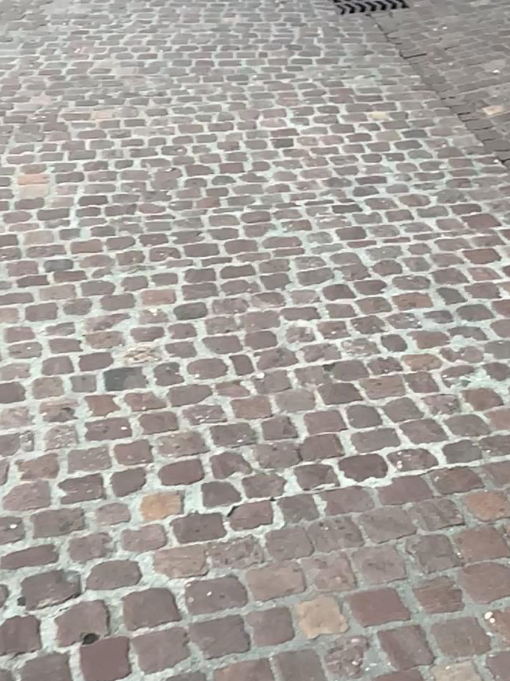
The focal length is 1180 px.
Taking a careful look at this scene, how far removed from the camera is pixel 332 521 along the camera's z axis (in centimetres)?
239

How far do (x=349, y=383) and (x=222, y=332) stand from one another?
42 centimetres

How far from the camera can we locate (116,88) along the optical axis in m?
4.95

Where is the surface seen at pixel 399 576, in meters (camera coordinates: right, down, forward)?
(0.27, 0.45, 2.22)

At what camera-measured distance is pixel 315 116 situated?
4.60m

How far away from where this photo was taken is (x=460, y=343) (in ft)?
9.85

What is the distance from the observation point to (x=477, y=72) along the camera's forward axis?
496 centimetres

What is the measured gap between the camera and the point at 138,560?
230 cm

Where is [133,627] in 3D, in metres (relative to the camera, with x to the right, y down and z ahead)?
(-0.22, 0.52, 2.14)

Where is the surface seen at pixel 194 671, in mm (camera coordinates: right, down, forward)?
(-104, 569, 2037)

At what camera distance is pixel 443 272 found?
3377 millimetres

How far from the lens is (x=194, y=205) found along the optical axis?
12.7ft

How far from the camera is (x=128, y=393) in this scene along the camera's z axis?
2853mm
